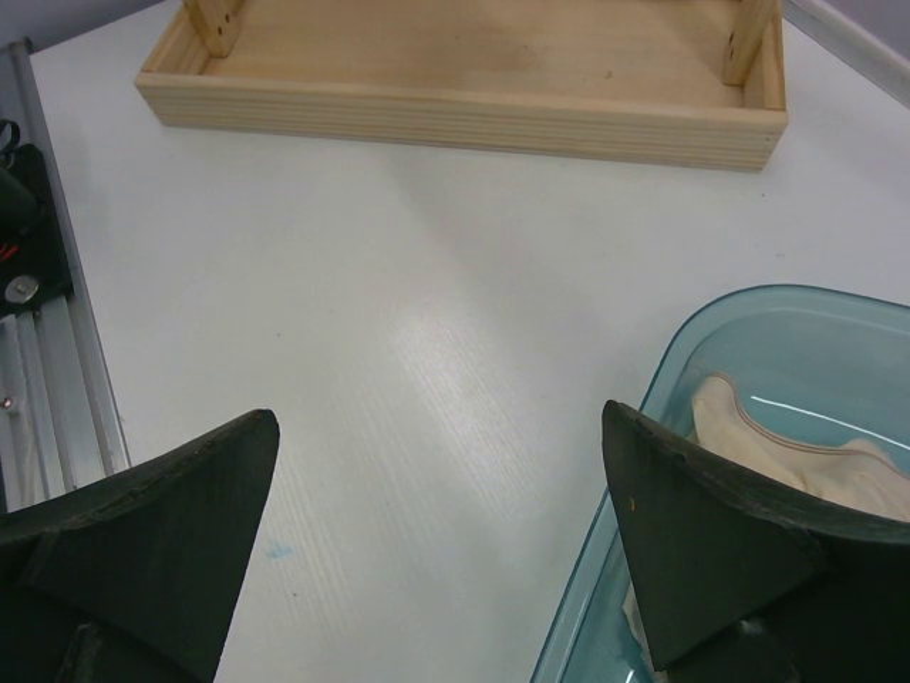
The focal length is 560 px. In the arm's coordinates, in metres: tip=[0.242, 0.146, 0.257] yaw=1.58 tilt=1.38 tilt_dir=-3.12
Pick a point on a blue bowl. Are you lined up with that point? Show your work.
Blue bowl: pixel (667, 374)
Going straight down, the gripper lands at: (479, 557)
Error right in the picture: about 0.114 m
Error up in the picture: about 0.084 m
Picture right, in the arm's axes = (cos(yaw), sin(yaw)) = (cos(1.58), sin(1.58)) = (-0.009, 1.000)
Picture up, in the arm's axes = (-sin(yaw), cos(yaw)) = (-1.000, -0.009)
Move = error right * picture right + error up * picture up = 0.114 * (-0.009, 1.000) + 0.084 * (-1.000, -0.009) = (-0.085, 0.113) m
Target = tip + move = (0.242, 0.146) + (-0.085, 0.113) = (0.157, 0.259) m
Length of the move = sqrt((-0.085)^2 + 0.113^2) = 0.141 m
Lined up (within 0.02 m)? 0.141 >= 0.02, so no
